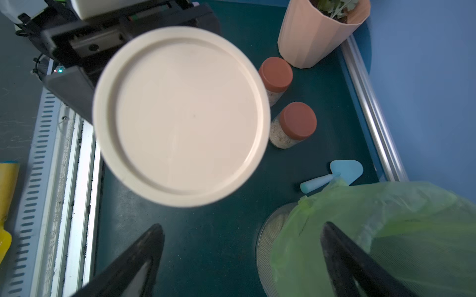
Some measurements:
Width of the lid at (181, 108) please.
82 mm
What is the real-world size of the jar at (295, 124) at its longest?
119 mm
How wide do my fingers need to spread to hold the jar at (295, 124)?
77 mm
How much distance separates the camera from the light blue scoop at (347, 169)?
478 mm
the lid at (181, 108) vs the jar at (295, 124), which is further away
the jar
